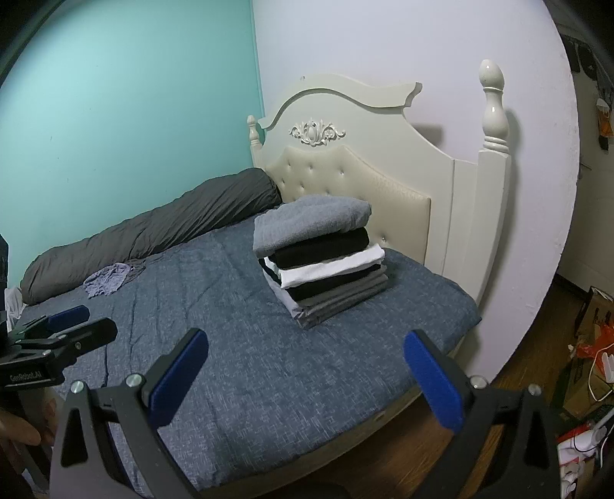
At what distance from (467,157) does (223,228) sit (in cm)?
113.0

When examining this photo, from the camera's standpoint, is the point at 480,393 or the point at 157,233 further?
the point at 157,233

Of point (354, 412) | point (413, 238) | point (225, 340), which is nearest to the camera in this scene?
point (354, 412)

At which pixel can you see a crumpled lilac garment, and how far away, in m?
(107, 280), 0.845 m

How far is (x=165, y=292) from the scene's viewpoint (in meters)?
0.763

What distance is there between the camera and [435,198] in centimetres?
53.2

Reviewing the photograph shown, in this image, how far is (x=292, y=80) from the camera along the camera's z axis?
0.954 meters

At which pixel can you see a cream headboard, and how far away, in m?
(365, 153), 0.677 m

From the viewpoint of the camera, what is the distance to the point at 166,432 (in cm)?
31.1

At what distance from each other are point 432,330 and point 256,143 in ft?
4.857

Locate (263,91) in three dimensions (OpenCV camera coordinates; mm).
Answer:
(-297, -1156, 1262)

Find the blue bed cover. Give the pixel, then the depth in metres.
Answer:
(238, 345), 0.530 metres

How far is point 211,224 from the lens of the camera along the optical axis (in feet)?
3.764

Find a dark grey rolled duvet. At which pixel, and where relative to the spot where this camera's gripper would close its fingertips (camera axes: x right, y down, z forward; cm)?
[161, 230], offset (-75.8, -20.2, 92.1)

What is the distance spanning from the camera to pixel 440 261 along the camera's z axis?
0.593m

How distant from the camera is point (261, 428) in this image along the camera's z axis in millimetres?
332

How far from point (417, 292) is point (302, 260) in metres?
0.309

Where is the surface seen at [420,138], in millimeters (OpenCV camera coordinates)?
(288, -315, 487)

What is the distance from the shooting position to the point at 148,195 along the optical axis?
3.922ft

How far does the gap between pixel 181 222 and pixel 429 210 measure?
111.5 cm

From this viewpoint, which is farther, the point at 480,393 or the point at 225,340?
the point at 225,340
